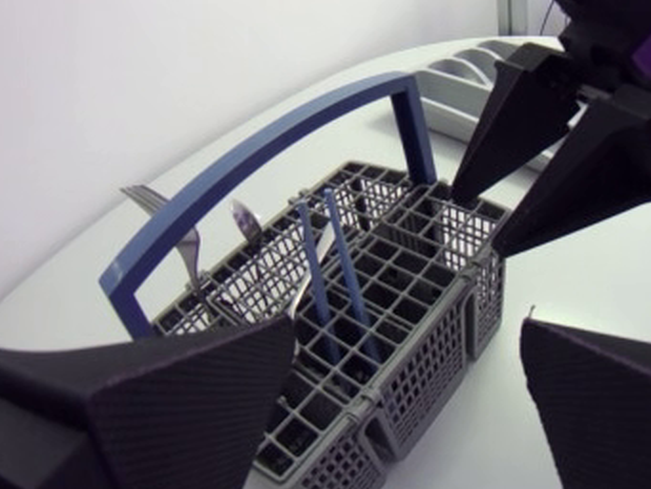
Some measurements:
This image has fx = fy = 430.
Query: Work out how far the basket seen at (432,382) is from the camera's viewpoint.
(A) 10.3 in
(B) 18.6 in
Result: A
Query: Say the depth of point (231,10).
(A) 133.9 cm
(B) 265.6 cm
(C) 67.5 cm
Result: C
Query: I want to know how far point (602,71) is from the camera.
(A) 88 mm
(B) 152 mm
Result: B
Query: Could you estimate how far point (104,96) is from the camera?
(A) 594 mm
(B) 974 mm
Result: A
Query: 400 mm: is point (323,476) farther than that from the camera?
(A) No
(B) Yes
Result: A
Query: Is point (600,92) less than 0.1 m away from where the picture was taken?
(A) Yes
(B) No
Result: B
